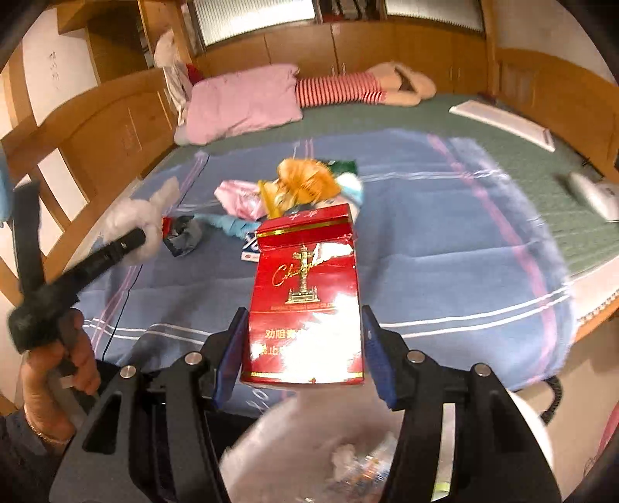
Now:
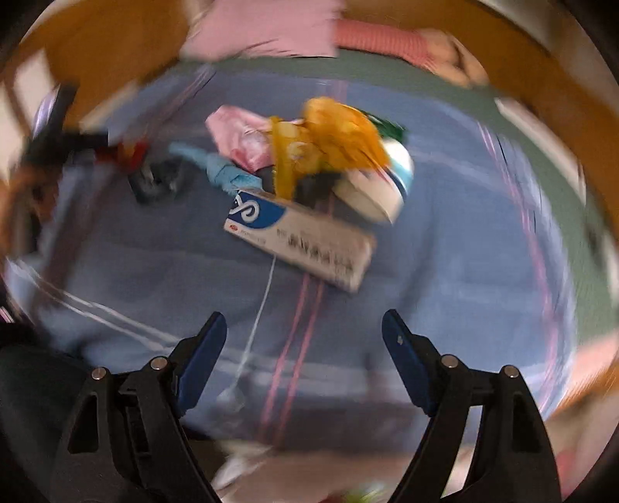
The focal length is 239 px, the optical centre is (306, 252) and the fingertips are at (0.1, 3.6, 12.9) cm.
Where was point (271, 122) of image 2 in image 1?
[260, 185]
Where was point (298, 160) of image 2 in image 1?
[281, 205]
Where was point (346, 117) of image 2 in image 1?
[306, 168]
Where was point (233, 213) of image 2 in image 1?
[245, 247]
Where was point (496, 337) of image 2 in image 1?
[465, 288]
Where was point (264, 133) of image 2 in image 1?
[256, 194]
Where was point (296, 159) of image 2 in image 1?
[280, 204]
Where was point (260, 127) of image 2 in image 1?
[253, 190]
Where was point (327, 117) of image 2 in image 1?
[293, 171]
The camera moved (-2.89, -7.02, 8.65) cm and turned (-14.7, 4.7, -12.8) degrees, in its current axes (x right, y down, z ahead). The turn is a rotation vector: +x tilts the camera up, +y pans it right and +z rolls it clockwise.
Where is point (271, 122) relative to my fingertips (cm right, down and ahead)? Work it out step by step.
Same point in image 1: (260, 185)
Lens distortion: too large to triangulate
Depth by eye: about 23.5 cm
Right of the camera: about -3.8 cm
Down from the camera: about -14.3 cm
From the fingertips = (right, down, depth) - fingertips = (-3.8, -14.3, 23.5) - (0.1, 3.6, 12.9) = (-3.9, -17.9, 10.6) cm
Between the fingers? no
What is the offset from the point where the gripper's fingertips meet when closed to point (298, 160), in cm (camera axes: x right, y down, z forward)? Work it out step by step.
Same point in image 1: (281, 205)
Lens distortion: too large to triangulate
Depth by eye: about 21.0 cm
Right of the camera: about -0.7 cm
Down from the camera: about -8.5 cm
From the fingertips = (right, down, depth) - fingertips = (-0.7, -8.5, 21.0) - (0.1, 3.6, 12.9) = (-0.8, -12.1, 8.1) cm
Between the fingers? no
